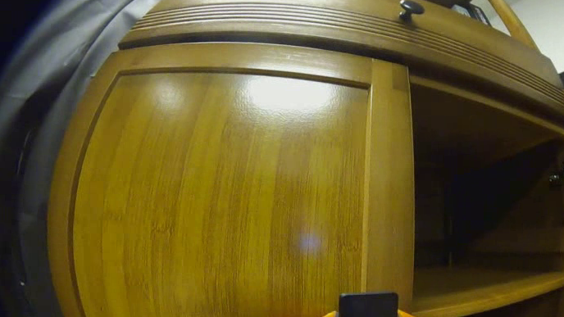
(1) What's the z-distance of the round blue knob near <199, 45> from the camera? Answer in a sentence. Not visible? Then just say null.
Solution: null
